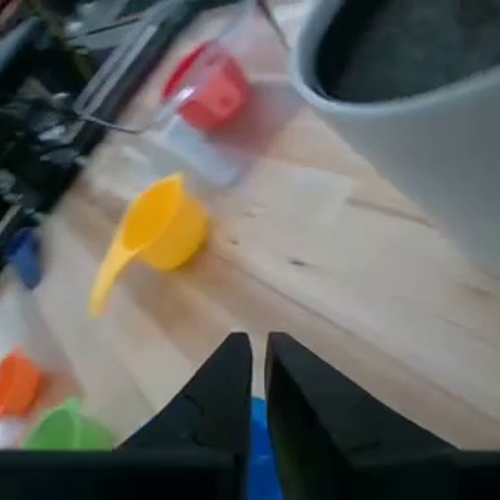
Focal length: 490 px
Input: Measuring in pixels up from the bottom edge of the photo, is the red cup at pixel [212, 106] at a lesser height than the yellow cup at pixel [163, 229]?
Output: no
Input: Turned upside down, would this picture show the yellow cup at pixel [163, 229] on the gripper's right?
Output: yes
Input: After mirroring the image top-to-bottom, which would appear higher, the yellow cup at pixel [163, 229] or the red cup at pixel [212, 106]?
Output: the yellow cup
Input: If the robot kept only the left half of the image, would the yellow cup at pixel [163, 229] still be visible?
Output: yes
